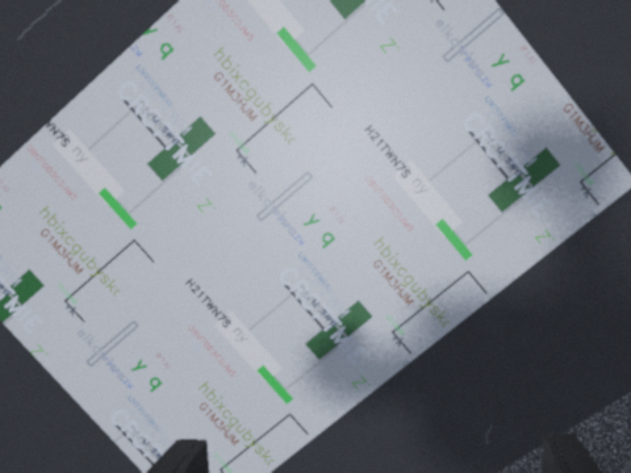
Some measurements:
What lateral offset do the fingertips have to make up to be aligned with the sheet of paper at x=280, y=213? 5.6 cm left
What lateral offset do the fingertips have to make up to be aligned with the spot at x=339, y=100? 2.6 cm left
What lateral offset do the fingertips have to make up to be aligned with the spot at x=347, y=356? 2.3 cm left
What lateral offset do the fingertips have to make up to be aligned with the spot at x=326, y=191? 3.3 cm left
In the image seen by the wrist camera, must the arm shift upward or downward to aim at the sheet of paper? up
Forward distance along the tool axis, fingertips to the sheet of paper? 16.0 cm
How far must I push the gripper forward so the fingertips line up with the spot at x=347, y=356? 16.0 cm
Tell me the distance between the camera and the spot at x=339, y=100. 28.7 cm
